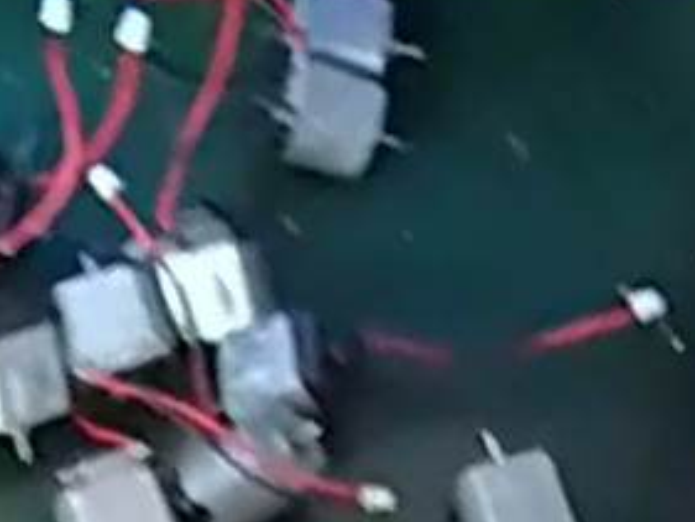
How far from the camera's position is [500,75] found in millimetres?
363

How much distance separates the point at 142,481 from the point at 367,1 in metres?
0.114

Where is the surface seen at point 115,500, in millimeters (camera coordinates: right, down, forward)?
(-39, 40, 305)

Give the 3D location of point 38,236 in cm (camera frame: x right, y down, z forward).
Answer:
(-5.5, -0.4, 32.7)

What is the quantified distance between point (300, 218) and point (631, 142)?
0.215ft

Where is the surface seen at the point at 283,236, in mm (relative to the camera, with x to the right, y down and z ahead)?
(-13, -5, 359)

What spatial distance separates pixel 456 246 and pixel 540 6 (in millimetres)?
49

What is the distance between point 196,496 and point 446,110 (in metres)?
0.099

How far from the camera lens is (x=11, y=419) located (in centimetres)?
31.2

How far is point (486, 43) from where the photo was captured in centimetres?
36.3

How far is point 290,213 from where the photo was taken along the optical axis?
35.9 cm

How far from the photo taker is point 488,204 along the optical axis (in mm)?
361

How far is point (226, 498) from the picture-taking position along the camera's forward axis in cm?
30.6

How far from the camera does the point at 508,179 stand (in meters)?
0.361

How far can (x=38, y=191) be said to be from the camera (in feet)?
1.052

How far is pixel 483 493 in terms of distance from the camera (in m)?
0.313

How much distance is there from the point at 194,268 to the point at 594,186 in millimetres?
85
